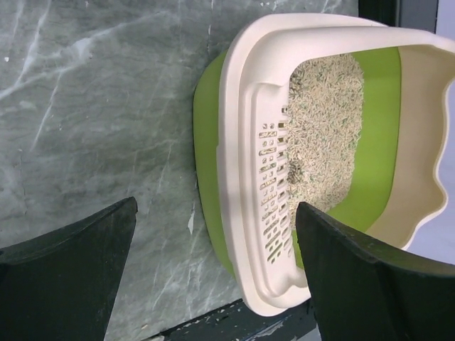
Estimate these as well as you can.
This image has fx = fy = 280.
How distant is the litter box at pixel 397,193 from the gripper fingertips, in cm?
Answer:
That's about 39.9 cm.
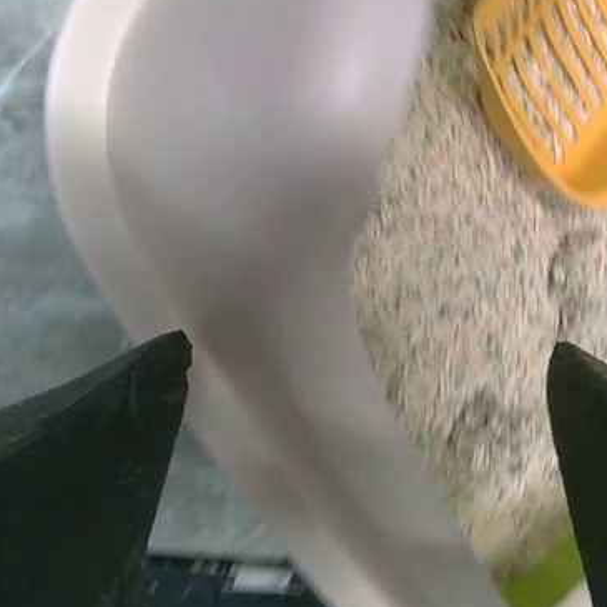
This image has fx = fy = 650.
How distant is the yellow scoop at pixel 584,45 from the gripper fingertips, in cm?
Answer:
That's about 19.3 cm.
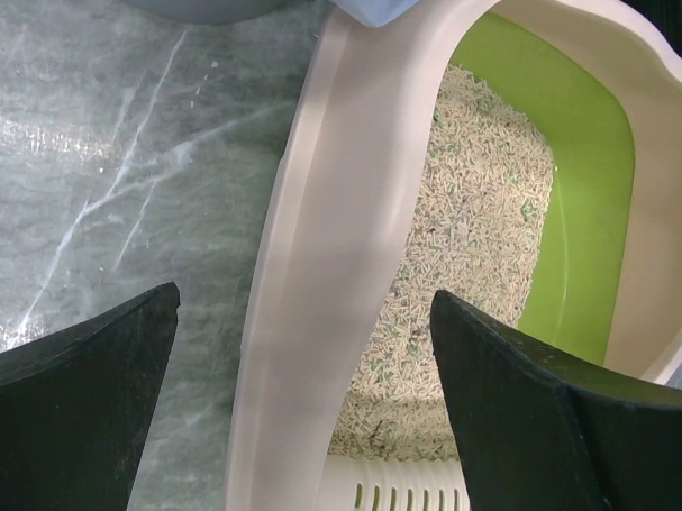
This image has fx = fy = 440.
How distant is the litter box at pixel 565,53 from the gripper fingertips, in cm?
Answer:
That's about 26.1 cm.
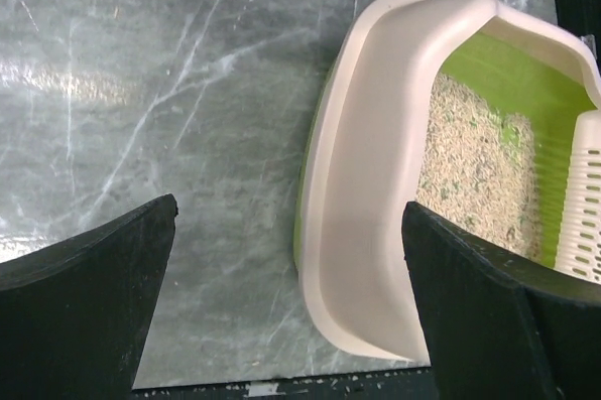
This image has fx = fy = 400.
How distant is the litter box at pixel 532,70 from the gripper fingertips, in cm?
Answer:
That's about 34.2 cm.
